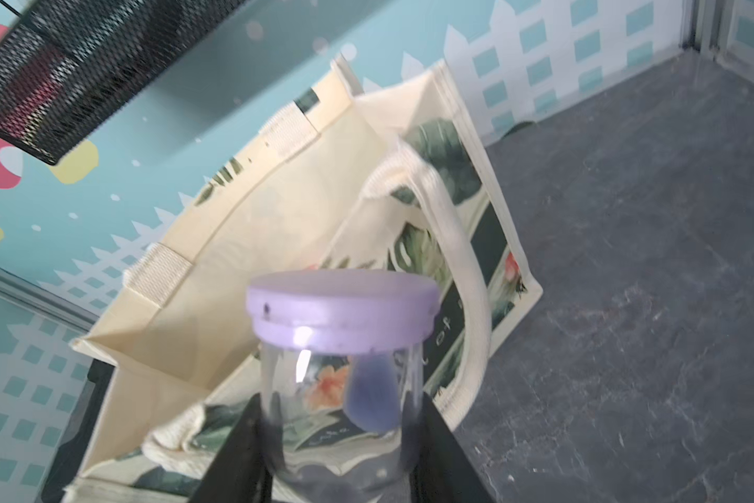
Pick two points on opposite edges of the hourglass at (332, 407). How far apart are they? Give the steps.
Real size ≈ 3.7 cm
Edges: (262, 407), (421, 407)
Size in pixels = 421 - 262 = 159 px
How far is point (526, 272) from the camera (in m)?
0.344
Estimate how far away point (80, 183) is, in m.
0.587
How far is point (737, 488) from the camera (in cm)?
22.5
